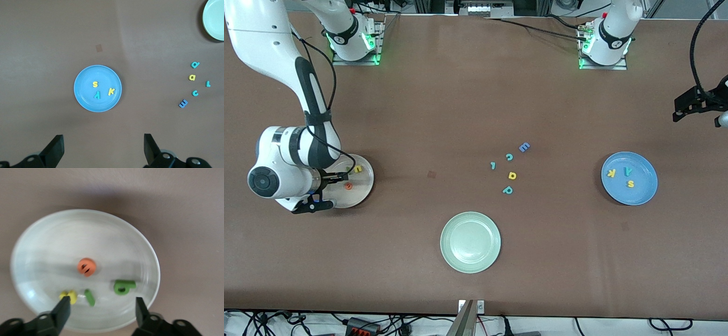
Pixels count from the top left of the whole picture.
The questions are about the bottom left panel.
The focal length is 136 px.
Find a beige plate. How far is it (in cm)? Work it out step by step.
Location: (41, 238)
Opposite edges: (20, 235), (151, 304)
Size in pixels = √((151 − 20)² + (304 − 235)²) = 148 px
Actual size ≈ 19.8 cm
Depth = focal length × actual size ÷ size in pixels = 136 × 19.8 ÷ 148 = 18.2 cm
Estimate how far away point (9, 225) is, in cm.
18.1
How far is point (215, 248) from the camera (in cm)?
19.0
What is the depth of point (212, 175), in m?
0.153
